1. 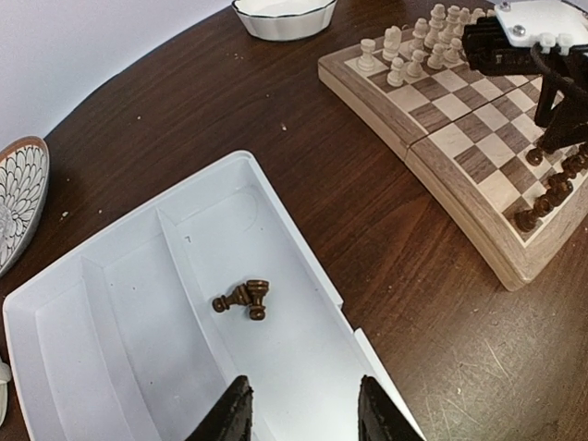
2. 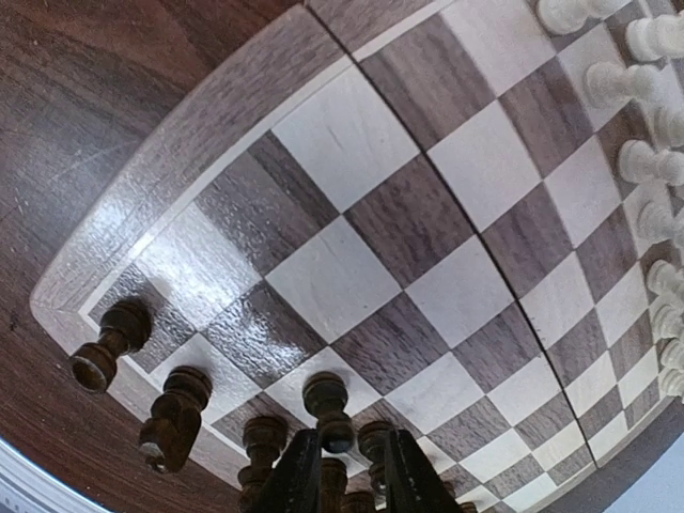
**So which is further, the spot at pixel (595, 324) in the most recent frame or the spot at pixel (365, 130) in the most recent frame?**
spot at pixel (595, 324) in the most recent frame

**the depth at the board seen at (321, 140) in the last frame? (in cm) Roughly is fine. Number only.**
9

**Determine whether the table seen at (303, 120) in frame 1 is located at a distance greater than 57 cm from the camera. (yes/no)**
no

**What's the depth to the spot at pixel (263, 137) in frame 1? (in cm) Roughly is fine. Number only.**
29

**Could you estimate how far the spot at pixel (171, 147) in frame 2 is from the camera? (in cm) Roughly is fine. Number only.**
9

